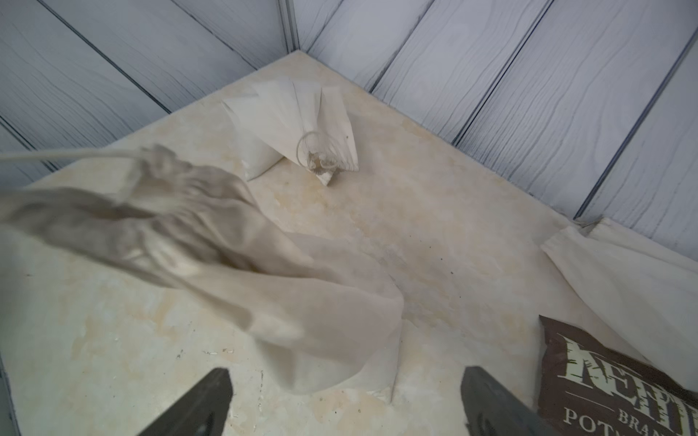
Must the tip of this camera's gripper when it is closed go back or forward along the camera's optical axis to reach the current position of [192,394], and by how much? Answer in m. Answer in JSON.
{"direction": "back", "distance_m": 0.019}

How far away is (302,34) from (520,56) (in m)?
0.477

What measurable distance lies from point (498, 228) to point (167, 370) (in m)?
0.477

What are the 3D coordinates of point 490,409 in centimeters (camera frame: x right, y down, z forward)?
(4.5, 5.1, 7.5)

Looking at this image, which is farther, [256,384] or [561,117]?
[561,117]

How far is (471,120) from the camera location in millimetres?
417

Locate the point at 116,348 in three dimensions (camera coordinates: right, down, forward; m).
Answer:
(-0.282, 0.132, 0.299)

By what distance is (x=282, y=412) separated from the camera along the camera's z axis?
26.9 cm

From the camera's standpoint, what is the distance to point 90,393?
0.911 ft

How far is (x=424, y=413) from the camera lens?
0.268 metres

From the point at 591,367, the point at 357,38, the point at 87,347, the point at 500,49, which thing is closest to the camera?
the point at 591,367

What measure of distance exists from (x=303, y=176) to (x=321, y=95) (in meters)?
0.124

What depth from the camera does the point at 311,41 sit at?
22.71 inches

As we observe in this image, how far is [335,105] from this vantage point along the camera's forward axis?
34.5 cm

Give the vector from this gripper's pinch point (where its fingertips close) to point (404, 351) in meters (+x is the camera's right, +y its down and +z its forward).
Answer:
(0.071, 0.083, 0.201)

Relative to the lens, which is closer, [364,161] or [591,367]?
[591,367]

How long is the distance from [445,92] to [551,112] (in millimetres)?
156

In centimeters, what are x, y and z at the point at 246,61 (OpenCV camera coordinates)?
(-23.0, -36.9, 56.6)

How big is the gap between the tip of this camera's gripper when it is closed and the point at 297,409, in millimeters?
225

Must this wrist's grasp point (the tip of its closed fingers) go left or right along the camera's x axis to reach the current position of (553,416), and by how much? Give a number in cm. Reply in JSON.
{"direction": "right", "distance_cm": 21.4}

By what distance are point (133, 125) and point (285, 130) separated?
38.6 cm

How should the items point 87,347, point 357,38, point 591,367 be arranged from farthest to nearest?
point 357,38, point 87,347, point 591,367

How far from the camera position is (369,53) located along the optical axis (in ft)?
1.586

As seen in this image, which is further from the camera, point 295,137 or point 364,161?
point 364,161

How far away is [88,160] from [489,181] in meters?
0.700

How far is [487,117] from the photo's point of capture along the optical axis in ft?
1.301

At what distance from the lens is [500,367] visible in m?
0.287
